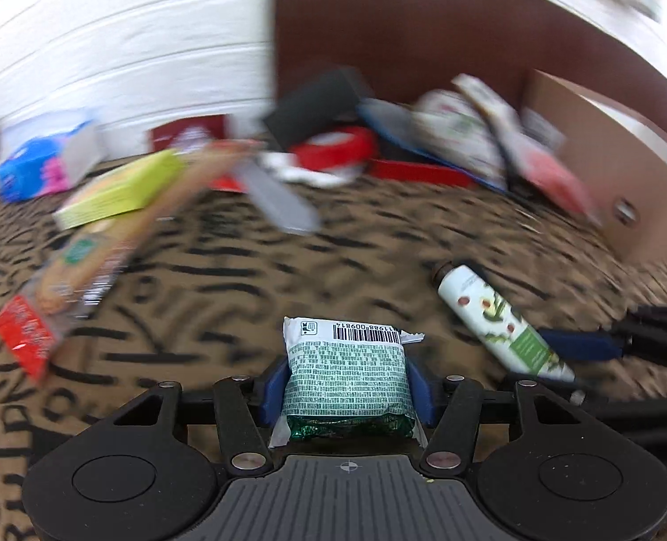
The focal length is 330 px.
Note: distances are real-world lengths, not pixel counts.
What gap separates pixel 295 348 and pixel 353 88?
0.246 meters

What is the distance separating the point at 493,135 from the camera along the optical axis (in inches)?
11.50

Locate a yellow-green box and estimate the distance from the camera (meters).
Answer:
[124, 190], 0.201 meters

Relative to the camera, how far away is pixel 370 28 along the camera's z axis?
0.308 m

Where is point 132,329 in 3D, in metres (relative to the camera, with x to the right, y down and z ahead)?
(-0.122, 0.034, 0.171)

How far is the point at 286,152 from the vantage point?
0.976ft

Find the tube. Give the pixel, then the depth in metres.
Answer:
(502, 330), 0.165 metres

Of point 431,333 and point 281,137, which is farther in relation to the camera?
point 281,137

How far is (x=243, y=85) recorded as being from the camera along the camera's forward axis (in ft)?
1.156

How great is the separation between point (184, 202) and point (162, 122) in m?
0.224

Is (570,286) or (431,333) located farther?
(570,286)

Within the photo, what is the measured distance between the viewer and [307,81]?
351mm

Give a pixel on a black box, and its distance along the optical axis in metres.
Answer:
[314, 106], 0.281 metres

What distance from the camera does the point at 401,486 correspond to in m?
0.051

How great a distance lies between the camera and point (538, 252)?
0.780 ft

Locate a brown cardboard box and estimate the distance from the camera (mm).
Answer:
(607, 161), 249 mm

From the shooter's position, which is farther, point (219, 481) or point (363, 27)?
point (363, 27)

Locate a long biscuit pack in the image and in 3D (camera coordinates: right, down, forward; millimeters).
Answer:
(84, 254), at (-178, -13, 187)

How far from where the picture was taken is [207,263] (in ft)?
0.695

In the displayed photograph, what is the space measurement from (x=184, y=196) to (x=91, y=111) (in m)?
0.282

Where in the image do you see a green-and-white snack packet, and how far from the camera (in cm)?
(348, 375), 12.7 cm

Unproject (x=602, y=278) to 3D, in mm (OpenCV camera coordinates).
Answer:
(237, 4, 222)

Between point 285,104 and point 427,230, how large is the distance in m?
0.174
